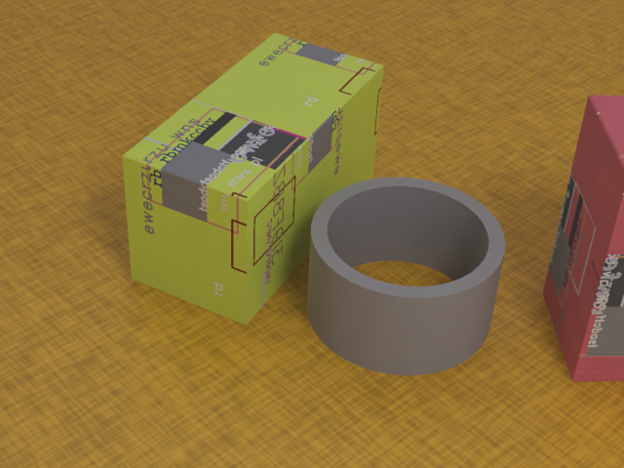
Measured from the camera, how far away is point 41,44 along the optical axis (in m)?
0.738

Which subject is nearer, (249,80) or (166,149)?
(166,149)

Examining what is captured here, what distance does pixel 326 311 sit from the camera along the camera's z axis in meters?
0.510

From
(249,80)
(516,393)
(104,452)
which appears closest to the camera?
(104,452)

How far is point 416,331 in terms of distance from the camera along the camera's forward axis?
19.33 inches

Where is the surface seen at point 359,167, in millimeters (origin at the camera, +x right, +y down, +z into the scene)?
(26, -37, 601)

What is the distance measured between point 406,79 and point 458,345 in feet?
0.869

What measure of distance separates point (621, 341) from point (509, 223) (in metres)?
0.126

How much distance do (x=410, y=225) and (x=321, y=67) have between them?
0.317ft

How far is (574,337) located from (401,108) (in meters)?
0.236

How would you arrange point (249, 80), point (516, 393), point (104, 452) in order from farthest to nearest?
point (249, 80) → point (516, 393) → point (104, 452)

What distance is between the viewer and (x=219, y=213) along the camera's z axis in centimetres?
49.6

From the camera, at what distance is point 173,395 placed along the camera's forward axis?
492 mm

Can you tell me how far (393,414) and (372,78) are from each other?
18.3 cm

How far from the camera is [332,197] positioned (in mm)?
534

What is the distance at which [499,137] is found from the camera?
2.203ft

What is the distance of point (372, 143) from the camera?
608 mm

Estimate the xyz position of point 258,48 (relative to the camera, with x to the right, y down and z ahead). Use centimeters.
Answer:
(-2.9, -10.0, 59.0)

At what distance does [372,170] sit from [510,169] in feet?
0.279

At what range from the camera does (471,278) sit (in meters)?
0.491

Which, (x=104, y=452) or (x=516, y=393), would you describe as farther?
(x=516, y=393)

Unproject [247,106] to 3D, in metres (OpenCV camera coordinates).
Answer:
(-0.032, -0.063, 0.543)

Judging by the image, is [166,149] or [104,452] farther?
[166,149]
